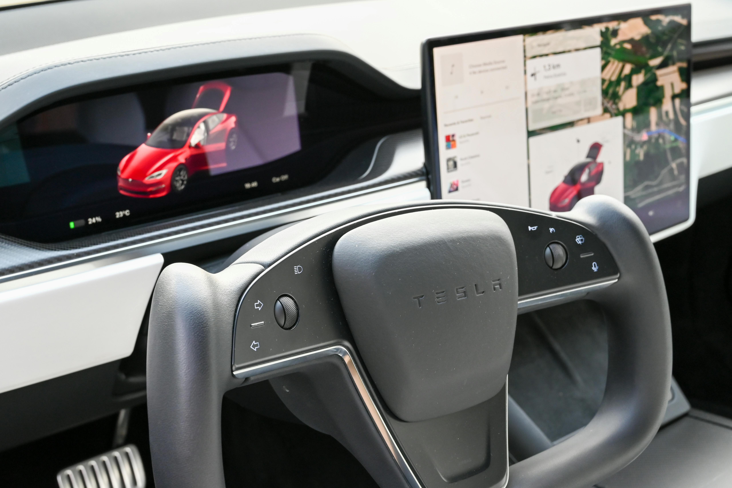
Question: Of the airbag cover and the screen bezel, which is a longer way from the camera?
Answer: screen bezel

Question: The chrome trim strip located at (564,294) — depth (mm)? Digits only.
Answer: 784

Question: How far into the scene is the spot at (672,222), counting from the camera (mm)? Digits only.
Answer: 1250

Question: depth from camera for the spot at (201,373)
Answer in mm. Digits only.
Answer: 662

